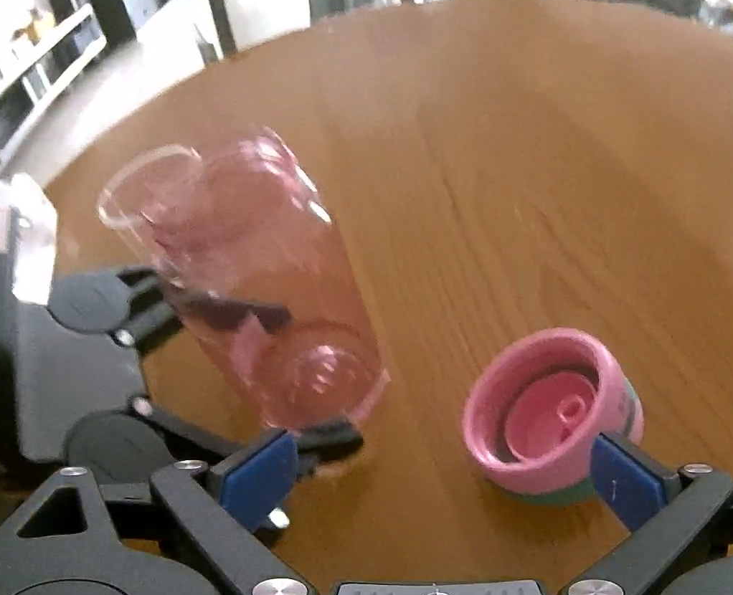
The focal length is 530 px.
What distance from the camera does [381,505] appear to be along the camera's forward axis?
9.90 inches

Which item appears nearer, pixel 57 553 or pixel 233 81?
pixel 57 553

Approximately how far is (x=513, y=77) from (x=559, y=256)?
0.299m

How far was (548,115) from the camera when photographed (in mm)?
471

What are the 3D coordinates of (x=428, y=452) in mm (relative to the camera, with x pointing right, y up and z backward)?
(31, -80, -267)

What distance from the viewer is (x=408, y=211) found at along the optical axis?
0.407 m

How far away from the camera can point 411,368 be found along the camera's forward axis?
1.005 feet

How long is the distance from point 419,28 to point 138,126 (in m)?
0.425

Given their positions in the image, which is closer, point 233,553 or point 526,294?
point 233,553

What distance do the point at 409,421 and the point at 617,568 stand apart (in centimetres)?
22.6

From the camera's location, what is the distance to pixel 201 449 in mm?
197

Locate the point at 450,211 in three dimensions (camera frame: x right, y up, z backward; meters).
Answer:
(0.062, 0.066, -0.399)

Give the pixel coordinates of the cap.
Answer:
[549, 419]

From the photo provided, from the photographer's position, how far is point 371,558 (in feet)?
0.765

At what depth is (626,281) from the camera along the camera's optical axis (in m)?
0.315

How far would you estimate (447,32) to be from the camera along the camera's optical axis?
2.232 ft

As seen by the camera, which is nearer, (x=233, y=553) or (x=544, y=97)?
(x=233, y=553)

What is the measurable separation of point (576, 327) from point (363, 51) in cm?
53.9
